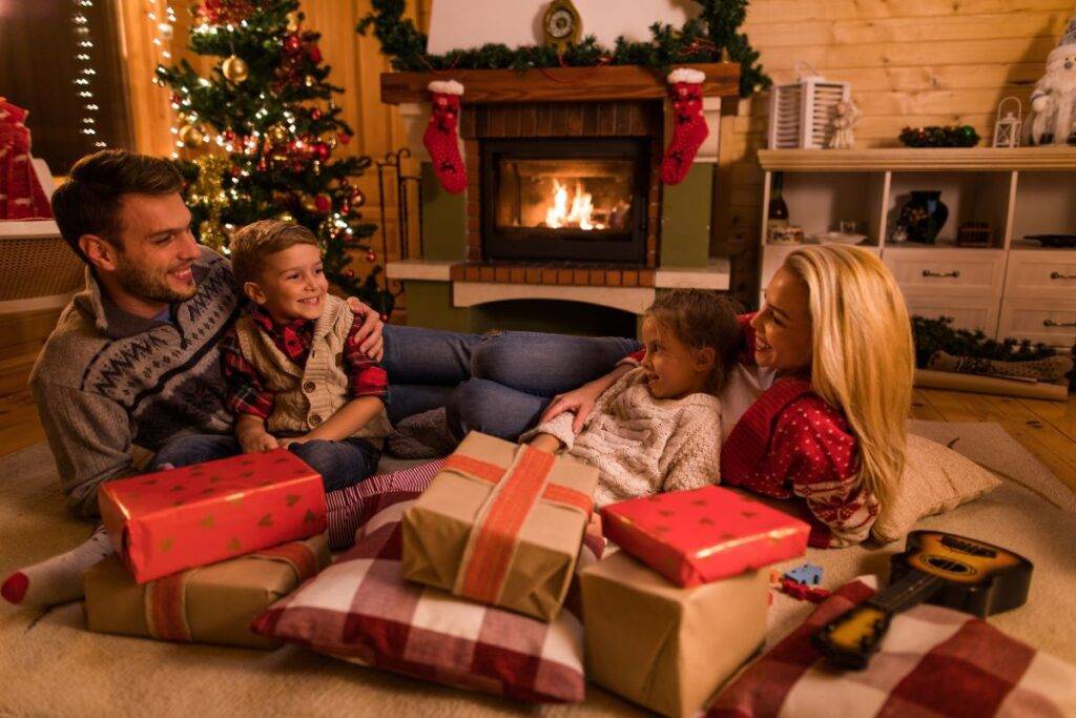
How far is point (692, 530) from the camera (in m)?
1.05
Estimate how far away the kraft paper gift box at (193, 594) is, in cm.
119.3
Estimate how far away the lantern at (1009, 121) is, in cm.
325.8
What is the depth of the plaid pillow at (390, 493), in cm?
151.3
